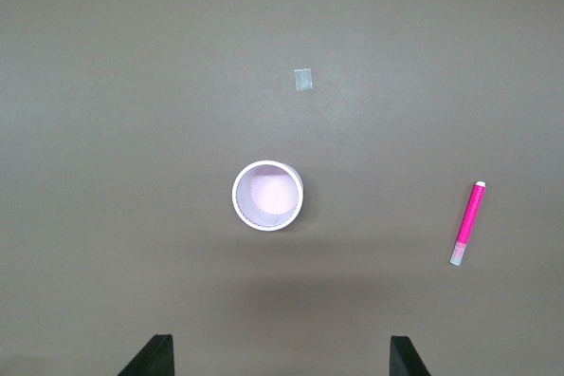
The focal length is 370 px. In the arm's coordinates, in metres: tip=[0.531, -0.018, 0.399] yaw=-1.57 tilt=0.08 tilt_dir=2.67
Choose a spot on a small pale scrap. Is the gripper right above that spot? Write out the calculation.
Small pale scrap: at (303, 80)
Where the gripper would land: (309, 203)
Offset right in the image ≈ -0.004 m
Offset up in the image ≈ 0.182 m
Image right, in the arm's axes = (cos(yaw), sin(yaw)) = (cos(-1.57), sin(-1.57)) = (0.001, -1.000)
Image up, in the arm's axes = (-sin(yaw), cos(yaw)) = (1.000, 0.001)
Move = offset right * image right + offset up * image up = -0.004 * (0.001, -1.000) + 0.182 * (1.000, 0.001) = (0.182, 0.004) m
Target = tip + move = (0.531, -0.018) + (0.182, 0.004) = (0.713, -0.014) m
Length of the move = sqrt(0.182^2 + 0.004^2) = 0.182 m
Lined up (within 0.02 m)? 0.182 >= 0.02, so no
